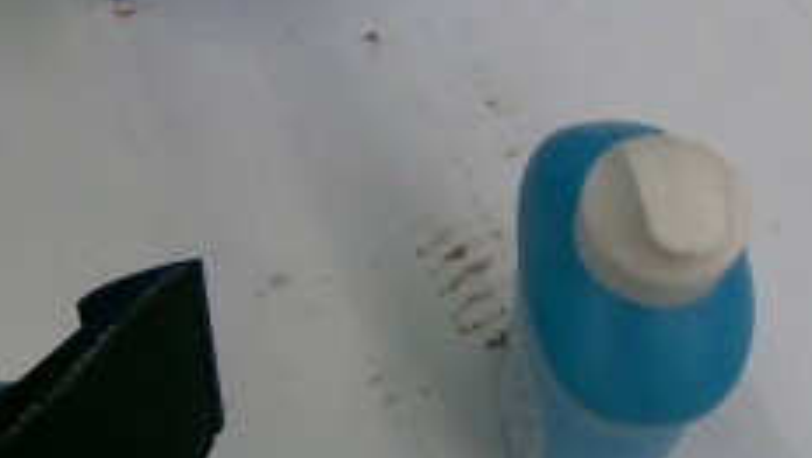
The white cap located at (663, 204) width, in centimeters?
roughly 3.2 centimeters
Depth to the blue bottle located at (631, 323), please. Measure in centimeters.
The blue bottle located at (631, 323) sits about 15.4 centimeters away.
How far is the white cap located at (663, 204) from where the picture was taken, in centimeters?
14.2 centimeters, roughly.
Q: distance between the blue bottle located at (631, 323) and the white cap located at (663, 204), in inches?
They're about 1.0 inches apart.
